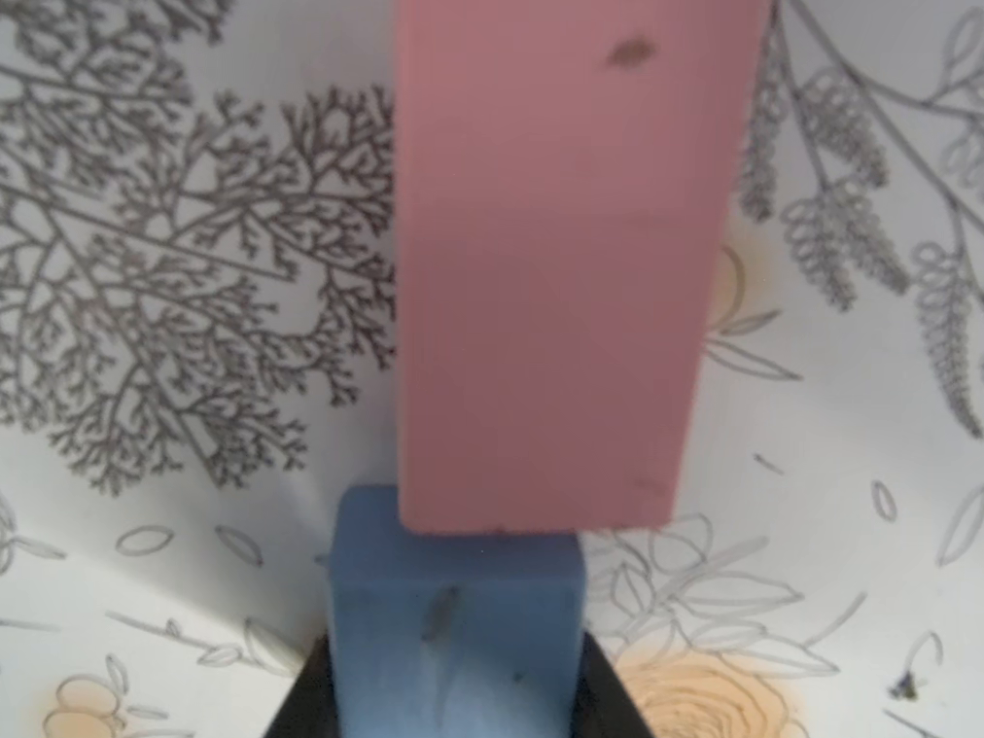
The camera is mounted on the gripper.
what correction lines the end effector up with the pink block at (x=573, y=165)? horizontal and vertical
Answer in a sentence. It needs 1.1 centimetres to the right and 7.2 centimetres up.
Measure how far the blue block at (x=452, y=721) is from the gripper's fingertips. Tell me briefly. 1.7 centimetres.
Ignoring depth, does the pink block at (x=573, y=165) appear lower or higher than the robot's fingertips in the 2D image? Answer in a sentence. The pink block at (x=573, y=165) is higher in the 2D image.
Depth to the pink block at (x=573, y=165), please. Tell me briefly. Around 5.4 centimetres.
